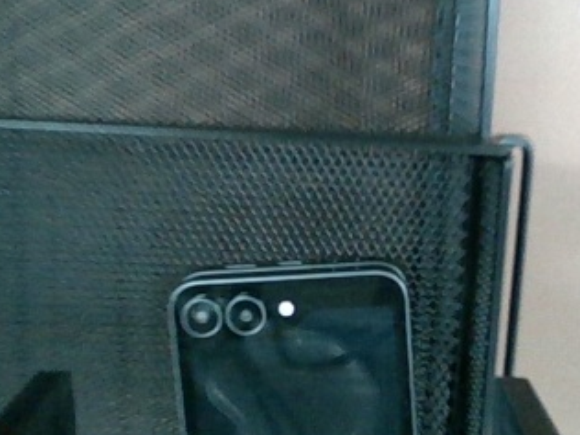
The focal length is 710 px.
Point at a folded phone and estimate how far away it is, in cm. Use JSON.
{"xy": [292, 399], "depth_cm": 21.4}
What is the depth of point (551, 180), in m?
0.35
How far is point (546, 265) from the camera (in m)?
0.36
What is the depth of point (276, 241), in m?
0.35
